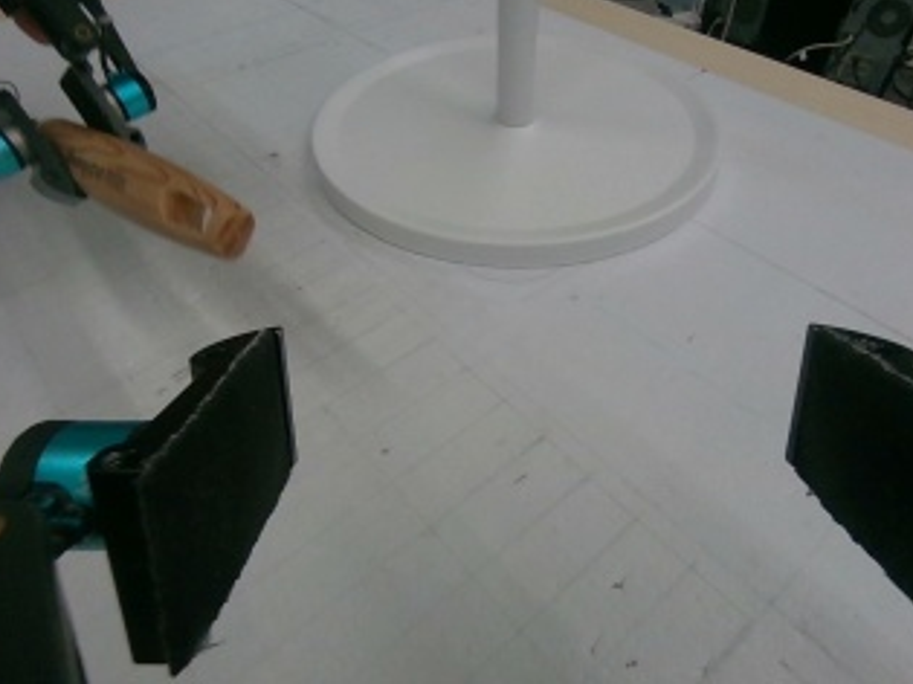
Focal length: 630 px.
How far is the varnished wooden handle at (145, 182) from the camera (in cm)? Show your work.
Physical span ≈ 2.1 cm
Opposite edges: (128, 217), (158, 157)
Span in pixels = √((158 - 128)² + (217 - 157)²) = 67 px
Depth = focal length × physical span / span in pixels = 630 × 2.1 / 67 = 19.7 cm
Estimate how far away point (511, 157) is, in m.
0.30
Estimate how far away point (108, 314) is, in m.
0.25
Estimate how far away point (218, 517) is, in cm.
7.8
